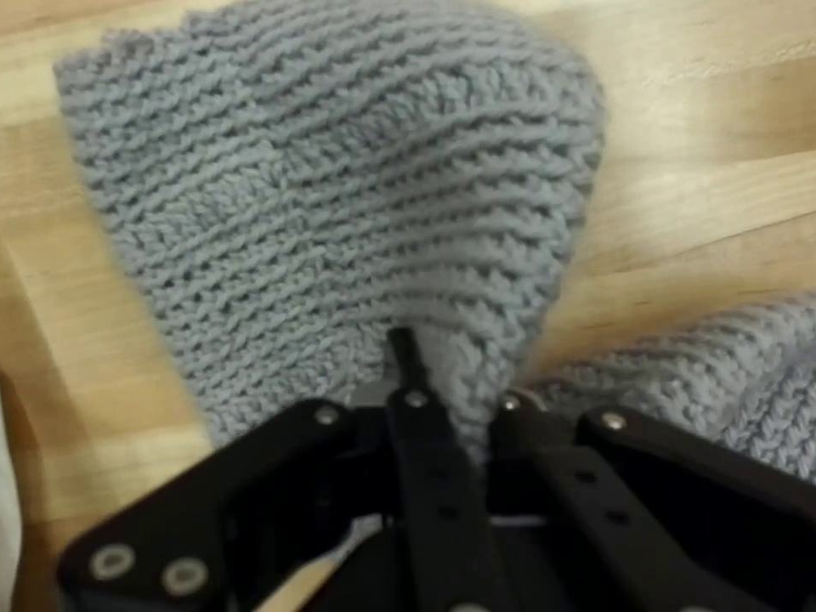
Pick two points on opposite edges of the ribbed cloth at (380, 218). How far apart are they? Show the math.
Real size ≈ 12.7 cm
Endpoints: (103, 223), (583, 216)
Apparent size = √((583 - 103)² + (223 - 216)²) = 480 px
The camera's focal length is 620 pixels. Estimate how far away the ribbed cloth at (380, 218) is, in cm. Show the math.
Distance = focal length × real size / apparent size = 620 × 12.7 / 480 = 16.4 cm
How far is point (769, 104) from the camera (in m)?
0.185
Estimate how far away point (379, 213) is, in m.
0.166
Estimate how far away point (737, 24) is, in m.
0.183
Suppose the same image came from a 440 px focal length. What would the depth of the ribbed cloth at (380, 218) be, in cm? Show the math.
Distance = focal length × real size / apparent size = 440 × 12.7 / 480 = 11.6 cm
